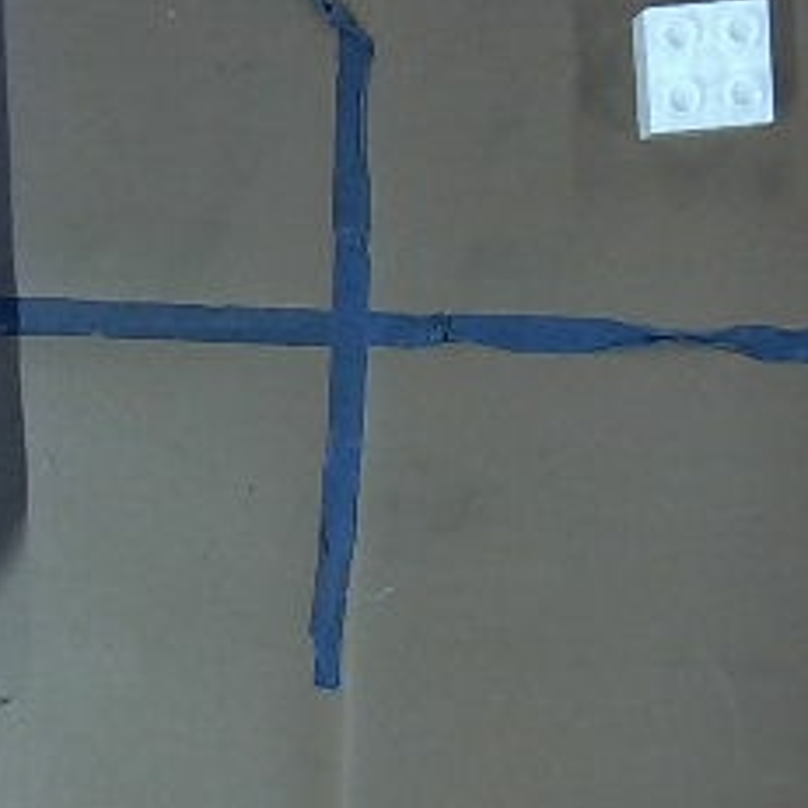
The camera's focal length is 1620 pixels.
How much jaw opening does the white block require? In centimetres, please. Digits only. 3.4
